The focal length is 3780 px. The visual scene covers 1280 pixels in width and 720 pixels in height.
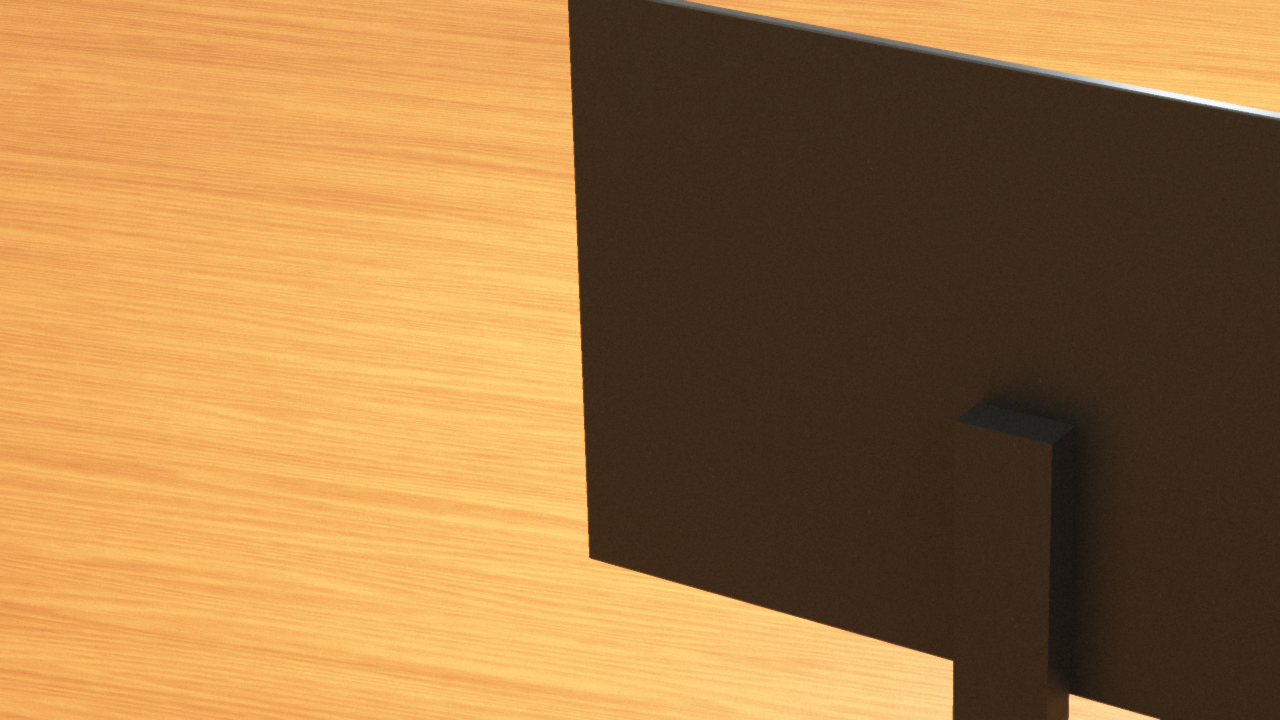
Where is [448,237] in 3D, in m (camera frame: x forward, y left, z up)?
(2.863, 0.145, 0.093)

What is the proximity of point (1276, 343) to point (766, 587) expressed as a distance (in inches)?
14.15

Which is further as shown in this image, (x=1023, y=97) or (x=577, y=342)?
(x=577, y=342)

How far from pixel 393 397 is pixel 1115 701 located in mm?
793

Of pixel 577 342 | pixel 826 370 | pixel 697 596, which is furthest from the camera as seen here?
pixel 577 342

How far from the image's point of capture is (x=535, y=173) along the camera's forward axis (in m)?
2.976

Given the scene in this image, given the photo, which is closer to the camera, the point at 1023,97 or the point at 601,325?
the point at 1023,97

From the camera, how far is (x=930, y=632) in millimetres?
1999

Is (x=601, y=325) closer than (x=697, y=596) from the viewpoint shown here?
Yes

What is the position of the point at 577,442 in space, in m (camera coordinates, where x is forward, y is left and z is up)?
(2.534, 0.042, -0.055)

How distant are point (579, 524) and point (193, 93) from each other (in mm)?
872

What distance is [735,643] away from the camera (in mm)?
2277

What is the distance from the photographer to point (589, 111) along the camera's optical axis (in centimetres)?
199.7

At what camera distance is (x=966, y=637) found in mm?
1952

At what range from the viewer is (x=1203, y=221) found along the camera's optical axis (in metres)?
1.812

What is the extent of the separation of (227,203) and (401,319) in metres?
0.274

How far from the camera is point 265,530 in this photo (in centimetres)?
243.0

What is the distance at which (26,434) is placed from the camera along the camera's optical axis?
257.0 cm

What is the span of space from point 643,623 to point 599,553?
0.202 meters

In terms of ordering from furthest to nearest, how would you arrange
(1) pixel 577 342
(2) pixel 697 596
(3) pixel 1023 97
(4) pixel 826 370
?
(1) pixel 577 342, (2) pixel 697 596, (4) pixel 826 370, (3) pixel 1023 97

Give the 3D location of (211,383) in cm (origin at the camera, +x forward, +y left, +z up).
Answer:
(263.6, 29.9, -1.6)

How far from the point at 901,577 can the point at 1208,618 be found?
0.586ft

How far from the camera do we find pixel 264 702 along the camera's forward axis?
2.228m
